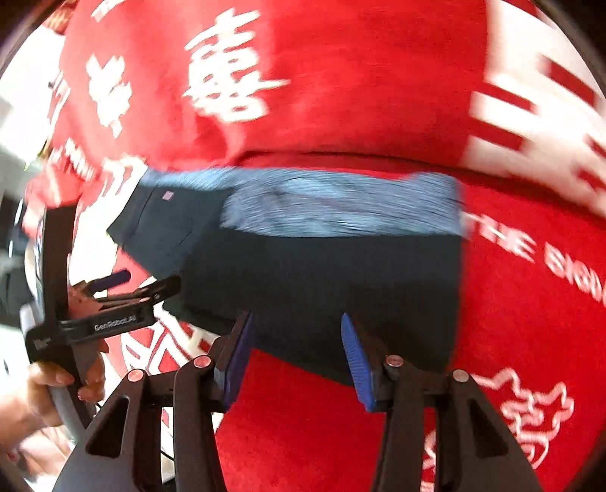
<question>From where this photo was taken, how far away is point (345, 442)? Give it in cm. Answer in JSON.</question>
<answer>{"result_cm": 15.3}</answer>
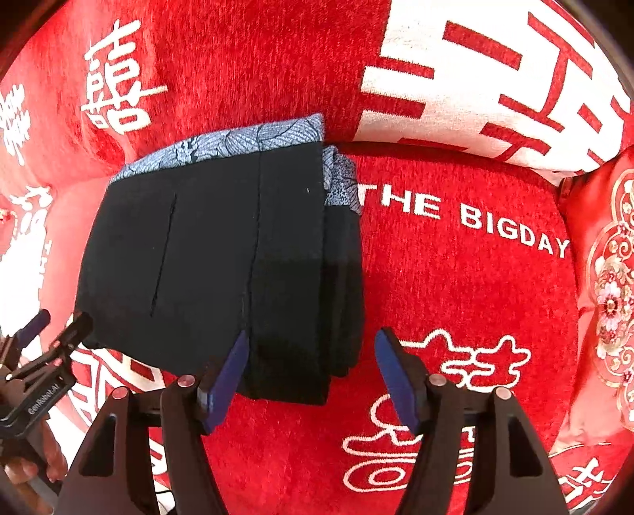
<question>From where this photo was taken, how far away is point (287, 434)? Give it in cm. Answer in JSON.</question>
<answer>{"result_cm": 17.4}</answer>
